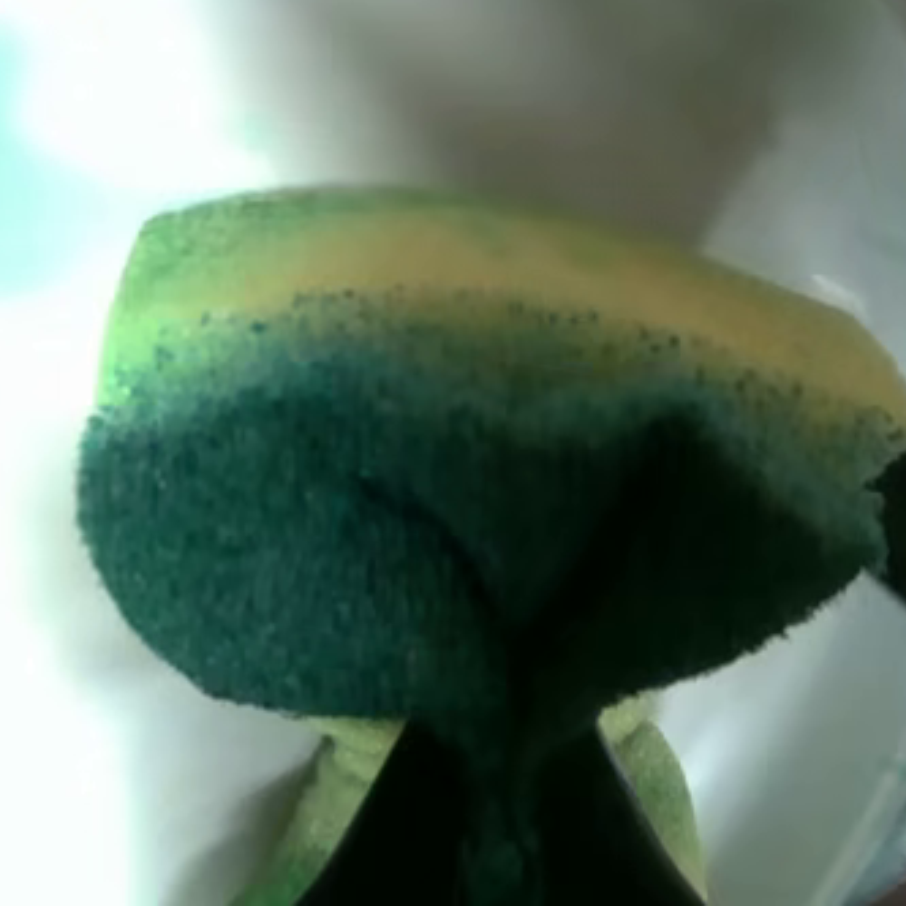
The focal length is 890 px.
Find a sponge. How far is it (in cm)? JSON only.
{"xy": [491, 444], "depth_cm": 10.1}
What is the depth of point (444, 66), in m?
0.094
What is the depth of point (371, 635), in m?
0.100
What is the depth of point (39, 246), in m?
0.086
